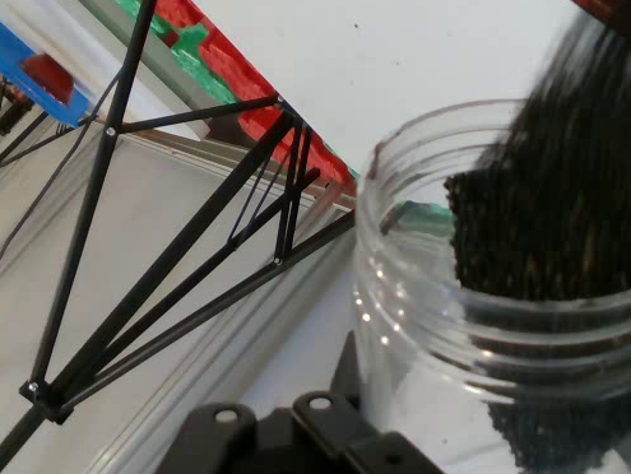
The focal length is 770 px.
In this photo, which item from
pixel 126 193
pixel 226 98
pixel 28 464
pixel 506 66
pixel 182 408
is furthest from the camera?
pixel 126 193

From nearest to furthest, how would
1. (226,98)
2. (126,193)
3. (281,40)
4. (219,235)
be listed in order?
1. (281,40)
2. (226,98)
3. (219,235)
4. (126,193)

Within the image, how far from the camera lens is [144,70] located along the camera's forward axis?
47.85 inches

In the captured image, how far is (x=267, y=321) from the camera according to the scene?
43.19 inches

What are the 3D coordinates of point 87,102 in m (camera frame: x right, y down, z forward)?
(-0.592, -0.351, 2.029)

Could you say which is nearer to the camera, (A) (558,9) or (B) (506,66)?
(A) (558,9)

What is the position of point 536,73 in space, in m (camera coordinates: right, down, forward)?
(0.113, -0.084, 0.395)

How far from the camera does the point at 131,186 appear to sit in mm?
2194

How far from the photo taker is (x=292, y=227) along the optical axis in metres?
0.82

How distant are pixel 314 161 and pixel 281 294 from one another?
0.20m

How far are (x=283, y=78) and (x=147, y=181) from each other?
149.2 centimetres

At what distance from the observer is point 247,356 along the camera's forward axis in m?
1.09

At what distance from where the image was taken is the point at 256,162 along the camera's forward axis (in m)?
0.91

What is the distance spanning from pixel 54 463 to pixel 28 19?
32.67 inches

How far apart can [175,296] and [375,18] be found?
57.1 centimetres

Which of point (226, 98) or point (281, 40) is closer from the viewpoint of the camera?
point (281, 40)

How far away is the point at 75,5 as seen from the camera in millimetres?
1152

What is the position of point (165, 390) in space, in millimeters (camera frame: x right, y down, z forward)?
(-207, 212, 1072)

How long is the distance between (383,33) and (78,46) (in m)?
1.00

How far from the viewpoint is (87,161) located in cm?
270.6

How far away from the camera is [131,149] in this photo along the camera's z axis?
7.996ft

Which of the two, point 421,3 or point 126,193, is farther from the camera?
point 126,193

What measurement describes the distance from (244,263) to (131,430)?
1.121 feet
